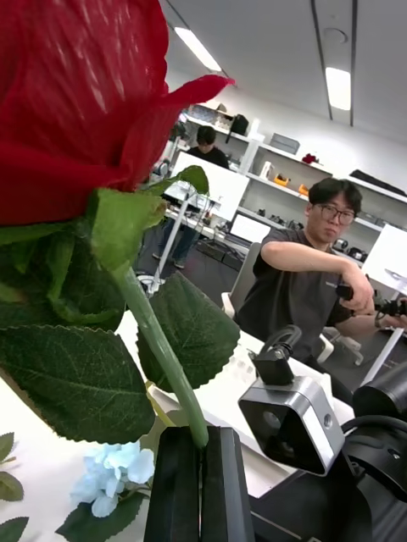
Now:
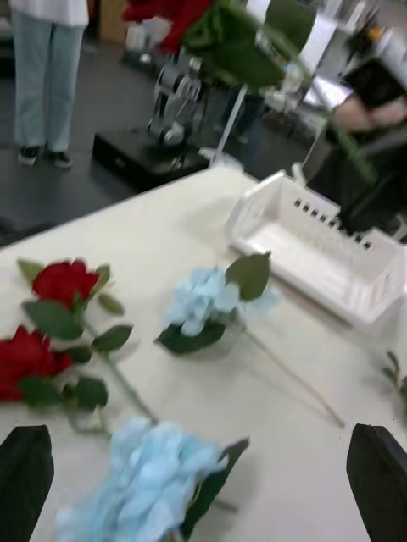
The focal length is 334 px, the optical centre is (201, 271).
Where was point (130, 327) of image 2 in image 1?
[25, 521]
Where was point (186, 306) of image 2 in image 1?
[97, 480]
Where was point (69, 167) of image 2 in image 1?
out of view
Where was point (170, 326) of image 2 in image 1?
[80, 505]
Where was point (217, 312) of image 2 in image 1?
[132, 483]
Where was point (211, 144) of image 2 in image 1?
[149, 271]
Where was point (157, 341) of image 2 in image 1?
[60, 531]
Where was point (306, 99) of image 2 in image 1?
[232, 231]
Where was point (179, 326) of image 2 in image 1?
[89, 504]
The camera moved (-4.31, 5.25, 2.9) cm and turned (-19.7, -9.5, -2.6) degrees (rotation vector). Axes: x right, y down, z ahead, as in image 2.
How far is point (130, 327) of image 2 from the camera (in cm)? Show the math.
Same point in image 1: (25, 521)
Lens distortion: too large to triangulate
Depth by eye ~ 43.4 cm
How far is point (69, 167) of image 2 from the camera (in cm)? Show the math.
Same point in image 1: out of view, so can't triangulate
Depth by eye ~ 219.2 cm
